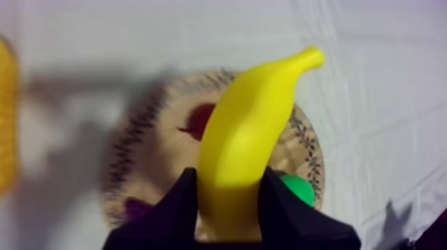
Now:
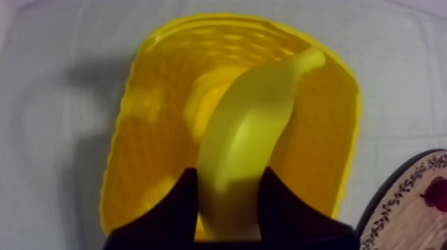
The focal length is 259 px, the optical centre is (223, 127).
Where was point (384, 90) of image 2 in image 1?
[106, 31]
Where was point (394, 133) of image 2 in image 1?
[122, 72]
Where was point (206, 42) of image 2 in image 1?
out of view
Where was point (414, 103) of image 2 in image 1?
[152, 34]
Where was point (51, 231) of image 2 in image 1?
out of view
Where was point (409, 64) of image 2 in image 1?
out of view
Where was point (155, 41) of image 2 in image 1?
out of view
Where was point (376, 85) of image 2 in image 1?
[96, 29]
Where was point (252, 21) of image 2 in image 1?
out of view
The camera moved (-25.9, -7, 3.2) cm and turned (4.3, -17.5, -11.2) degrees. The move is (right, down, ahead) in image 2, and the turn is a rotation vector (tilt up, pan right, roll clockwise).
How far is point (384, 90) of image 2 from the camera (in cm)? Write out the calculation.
Same point in image 1: (106, 31)
Lens distortion: too large to triangulate
Depth by eye ≈ 30.8 cm
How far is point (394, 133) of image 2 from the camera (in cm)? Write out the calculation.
Same point in image 1: (122, 72)
Lens distortion: too large to triangulate
Depth by eye ≈ 30.4 cm
